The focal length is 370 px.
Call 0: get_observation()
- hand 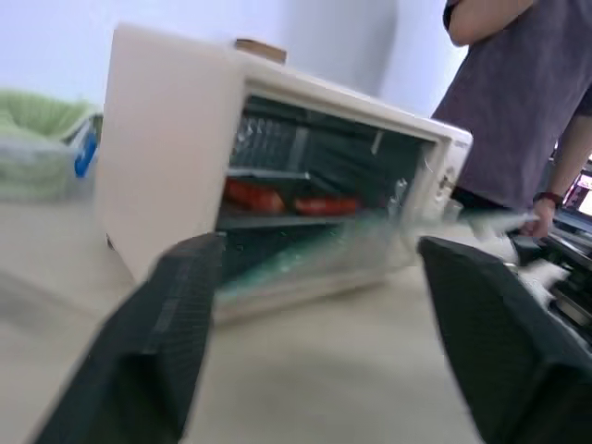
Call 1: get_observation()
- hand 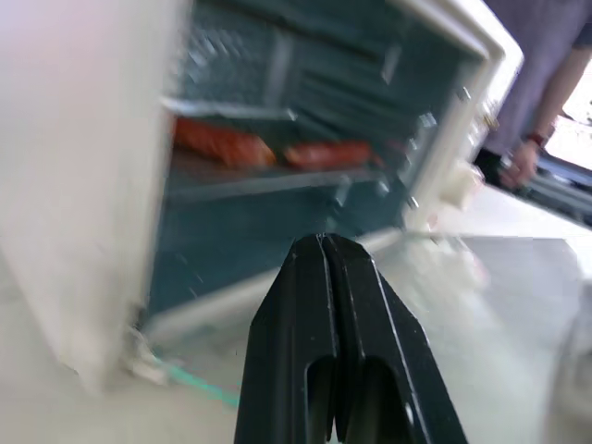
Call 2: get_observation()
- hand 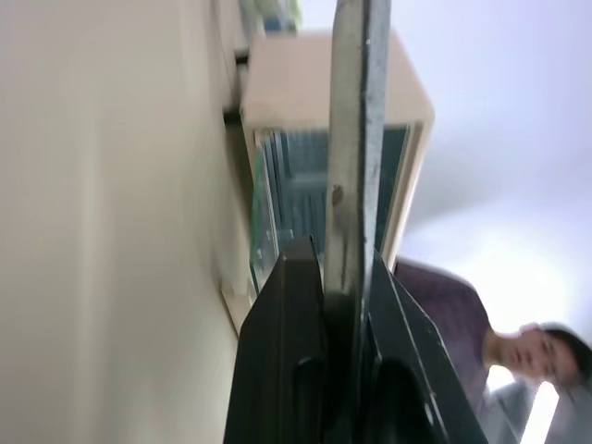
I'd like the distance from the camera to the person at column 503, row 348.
94.2 cm.

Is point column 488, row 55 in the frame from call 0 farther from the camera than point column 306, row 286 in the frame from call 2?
Yep.

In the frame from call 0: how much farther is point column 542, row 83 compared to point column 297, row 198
44.8 cm.

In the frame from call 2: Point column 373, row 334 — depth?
5.9 cm.

